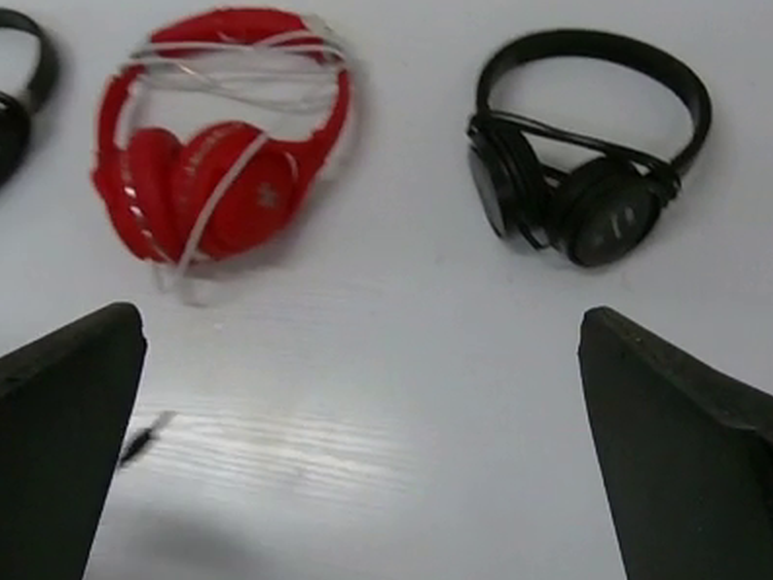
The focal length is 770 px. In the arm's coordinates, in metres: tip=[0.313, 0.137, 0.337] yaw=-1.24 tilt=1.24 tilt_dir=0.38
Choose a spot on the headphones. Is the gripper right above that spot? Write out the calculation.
Headphones: pixel (592, 211)
Where the gripper would land: (457, 455)
Error right in the picture ≈ 0.084 m
Error up in the picture ≈ 0.129 m
Picture right, in the arm's axes = (cos(yaw), sin(yaw)) = (cos(-1.24), sin(-1.24)) = (0.325, -0.946)
Picture up, in the arm's axes = (-sin(yaw), cos(yaw)) = (0.946, 0.325)
Move = error right · picture right + error up · picture up = 0.084 · (0.325, -0.946) + 0.129 · (0.946, 0.325) = (0.149, -0.038) m
Goal = tip + move = (0.313, 0.137) + (0.149, -0.038) = (0.462, 0.099) m
Length of the move = √(0.149² + (-0.038)²) = 0.154 m
Lined up (within 0.02 m)? 0.154 ≥ 0.02, so no
